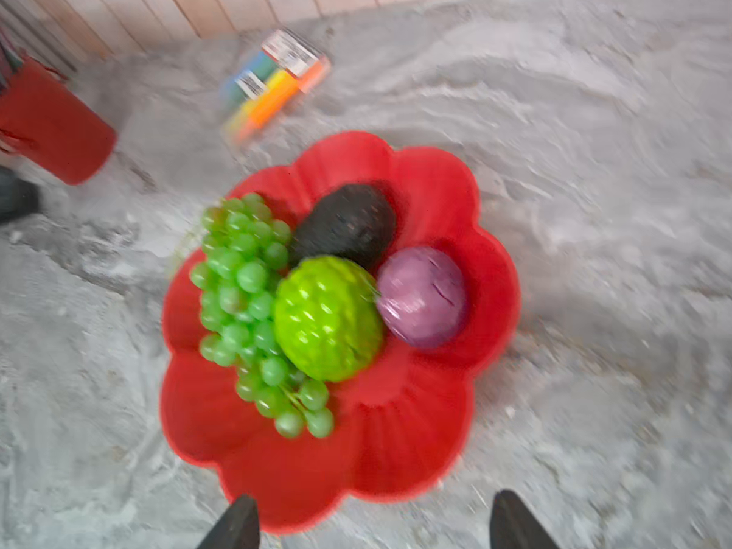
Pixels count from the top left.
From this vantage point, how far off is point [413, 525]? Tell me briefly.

Point [413, 525] appears at a camera distance of 246 millimetres.

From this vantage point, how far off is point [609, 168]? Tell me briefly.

Point [609, 168] appears at a camera distance of 292 millimetres.

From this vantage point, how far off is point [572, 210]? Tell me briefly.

Point [572, 210] appears at a camera distance of 289 millimetres.

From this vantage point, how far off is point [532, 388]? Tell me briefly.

Point [532, 388] appears at a camera distance of 253 millimetres.

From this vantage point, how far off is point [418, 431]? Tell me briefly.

Point [418, 431] appears at a camera distance of 240 millimetres.

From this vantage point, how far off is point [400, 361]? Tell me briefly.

Point [400, 361] appears at a camera distance of 289 millimetres.

